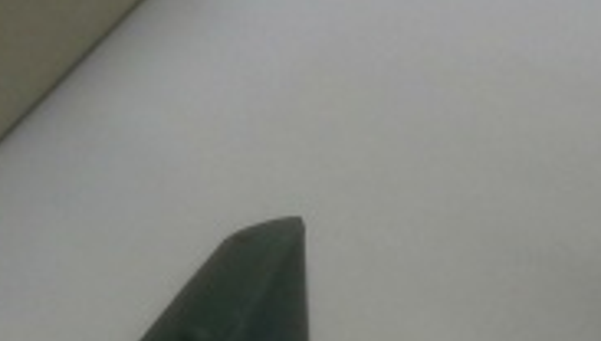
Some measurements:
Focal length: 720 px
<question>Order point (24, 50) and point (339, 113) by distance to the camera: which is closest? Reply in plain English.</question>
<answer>Of point (24, 50) and point (339, 113), nearest the camera position is point (339, 113).</answer>
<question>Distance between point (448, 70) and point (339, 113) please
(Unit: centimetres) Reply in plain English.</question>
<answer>Point (448, 70) and point (339, 113) are 5.0 cm apart.</answer>
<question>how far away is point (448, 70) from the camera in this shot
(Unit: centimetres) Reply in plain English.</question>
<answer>In camera coordinates, point (448, 70) has a depth of 30.2 cm.</answer>
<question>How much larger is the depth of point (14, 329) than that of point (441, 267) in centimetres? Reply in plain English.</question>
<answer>Along the depth axis, point (14, 329) lies beyond point (441, 267) by 6.3 cm.</answer>
